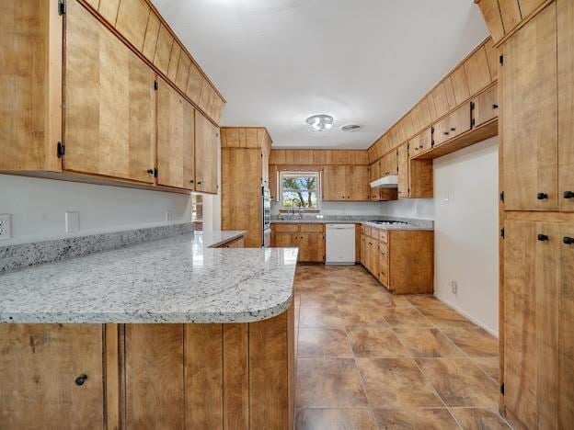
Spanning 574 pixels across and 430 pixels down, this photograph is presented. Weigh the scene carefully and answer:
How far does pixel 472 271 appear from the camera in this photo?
8.89 ft

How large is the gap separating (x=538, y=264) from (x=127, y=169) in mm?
2173

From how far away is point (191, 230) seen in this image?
9.77 ft

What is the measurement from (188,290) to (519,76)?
185 centimetres

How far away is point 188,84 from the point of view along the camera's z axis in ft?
7.14

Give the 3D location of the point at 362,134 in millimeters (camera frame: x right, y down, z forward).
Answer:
(1290, -1368, 4387)

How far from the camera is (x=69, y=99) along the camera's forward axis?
3.61 feet

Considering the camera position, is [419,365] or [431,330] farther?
[431,330]

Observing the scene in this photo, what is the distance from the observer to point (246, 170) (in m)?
4.16

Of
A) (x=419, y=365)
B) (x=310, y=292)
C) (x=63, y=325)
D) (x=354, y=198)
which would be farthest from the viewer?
(x=354, y=198)

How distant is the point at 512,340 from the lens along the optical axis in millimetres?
1379

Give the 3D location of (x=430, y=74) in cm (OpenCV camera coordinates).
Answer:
(137, -133, 245)

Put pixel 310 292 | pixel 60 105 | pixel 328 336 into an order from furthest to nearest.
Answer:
1. pixel 310 292
2. pixel 328 336
3. pixel 60 105

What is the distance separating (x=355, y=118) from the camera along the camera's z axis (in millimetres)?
3603

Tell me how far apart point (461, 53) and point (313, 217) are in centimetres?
401

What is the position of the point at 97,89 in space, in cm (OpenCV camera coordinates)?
(-91, -60, 124)

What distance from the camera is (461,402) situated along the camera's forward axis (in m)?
1.59

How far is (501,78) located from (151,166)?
7.03ft

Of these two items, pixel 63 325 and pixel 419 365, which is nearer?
pixel 63 325

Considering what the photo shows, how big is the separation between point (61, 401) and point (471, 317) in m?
3.29

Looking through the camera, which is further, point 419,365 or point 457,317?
point 457,317

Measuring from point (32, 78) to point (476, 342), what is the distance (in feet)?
11.1

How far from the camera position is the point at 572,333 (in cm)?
107
